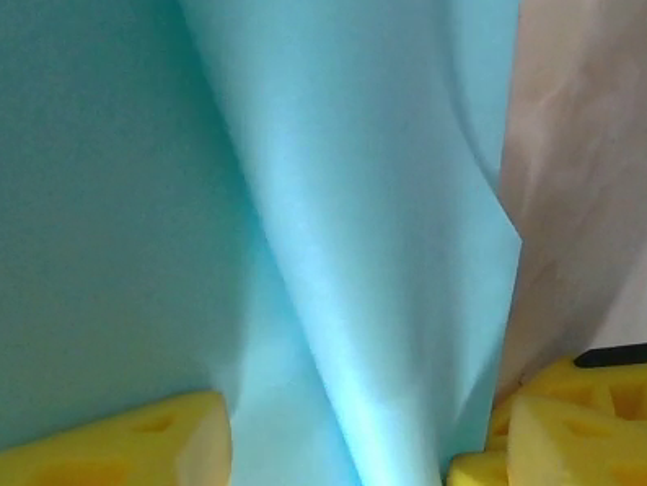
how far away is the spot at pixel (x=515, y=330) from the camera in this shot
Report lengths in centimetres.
14 centimetres.
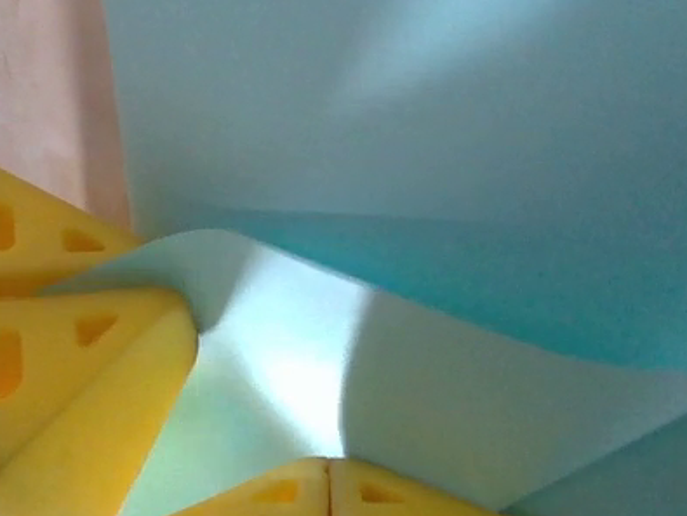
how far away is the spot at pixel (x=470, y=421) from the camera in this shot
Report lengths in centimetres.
8 centimetres.
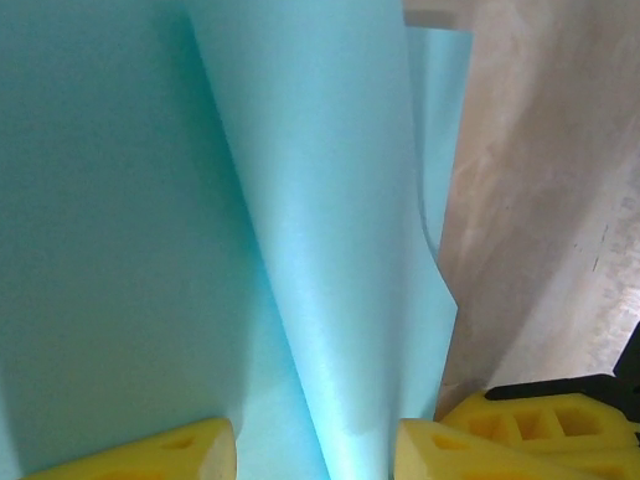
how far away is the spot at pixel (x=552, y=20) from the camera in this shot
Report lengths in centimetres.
13 centimetres.
